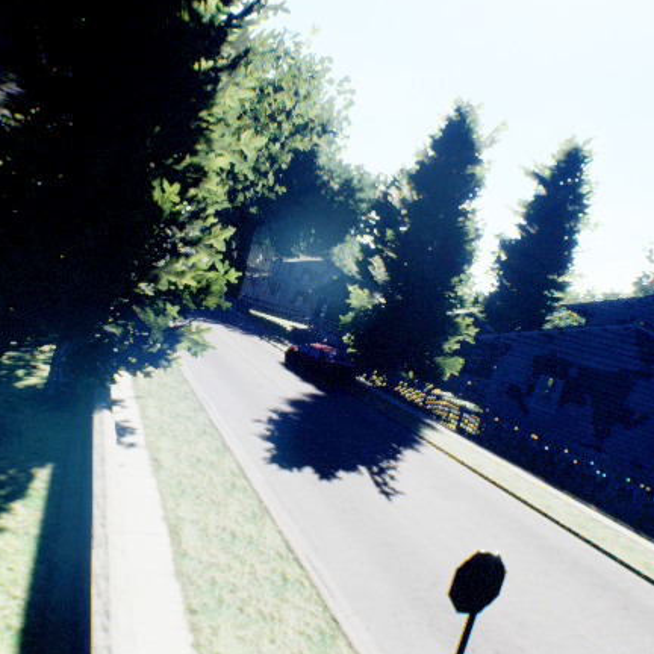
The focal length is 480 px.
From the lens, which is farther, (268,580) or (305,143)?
(305,143)

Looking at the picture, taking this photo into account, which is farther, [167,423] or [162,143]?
[167,423]

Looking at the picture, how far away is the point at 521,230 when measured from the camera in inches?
1957

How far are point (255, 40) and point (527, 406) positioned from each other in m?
19.9

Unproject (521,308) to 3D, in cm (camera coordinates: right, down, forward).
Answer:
(1820, -184, 4905)

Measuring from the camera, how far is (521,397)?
80.3 feet

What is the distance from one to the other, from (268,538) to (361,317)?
19.0 meters

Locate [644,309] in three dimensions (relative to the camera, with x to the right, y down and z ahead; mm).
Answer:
(18210, -1041, 30882)

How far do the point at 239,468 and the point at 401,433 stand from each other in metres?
9.87

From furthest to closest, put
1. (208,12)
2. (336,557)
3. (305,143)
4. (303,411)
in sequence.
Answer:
(305,143)
(303,411)
(208,12)
(336,557)

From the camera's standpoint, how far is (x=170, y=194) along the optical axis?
8.23 metres

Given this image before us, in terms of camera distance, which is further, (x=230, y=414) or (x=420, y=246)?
(x=420, y=246)

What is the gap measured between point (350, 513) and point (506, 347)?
1772 cm

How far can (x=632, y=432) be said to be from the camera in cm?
2155

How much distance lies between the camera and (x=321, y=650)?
18.4 ft

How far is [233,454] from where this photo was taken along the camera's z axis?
34.7 feet

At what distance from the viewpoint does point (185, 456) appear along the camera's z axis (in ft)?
31.5

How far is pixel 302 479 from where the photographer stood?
10.8 meters

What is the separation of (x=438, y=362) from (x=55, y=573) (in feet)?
73.1

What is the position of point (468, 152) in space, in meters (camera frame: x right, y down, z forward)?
(7.14, -9.06, 26.08)

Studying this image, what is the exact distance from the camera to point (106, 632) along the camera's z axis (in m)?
3.80

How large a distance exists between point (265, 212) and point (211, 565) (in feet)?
161

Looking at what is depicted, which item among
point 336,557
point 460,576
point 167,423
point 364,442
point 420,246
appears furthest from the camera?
point 420,246
